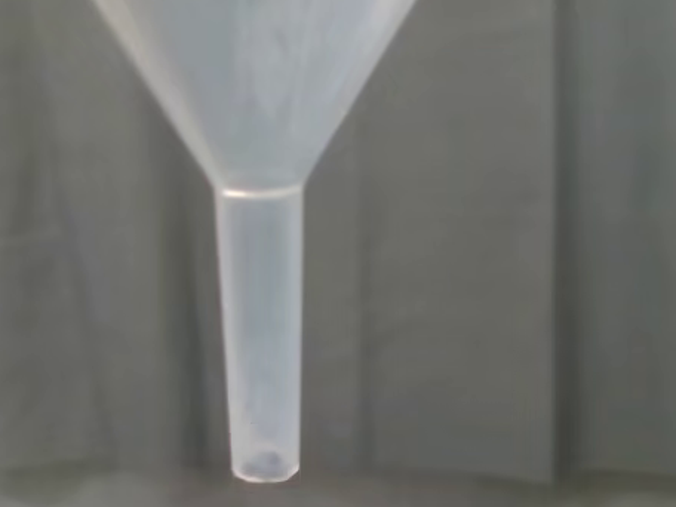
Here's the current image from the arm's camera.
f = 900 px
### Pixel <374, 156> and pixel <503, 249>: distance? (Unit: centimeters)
~19.5 centimeters

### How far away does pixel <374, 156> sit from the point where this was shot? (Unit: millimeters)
~1118 millimeters

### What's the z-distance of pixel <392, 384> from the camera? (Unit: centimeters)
~116.3 centimeters

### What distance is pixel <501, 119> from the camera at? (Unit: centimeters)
~108.4 centimeters

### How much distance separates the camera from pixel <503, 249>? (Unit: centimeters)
~110.7 centimeters

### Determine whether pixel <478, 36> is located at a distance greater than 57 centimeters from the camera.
yes

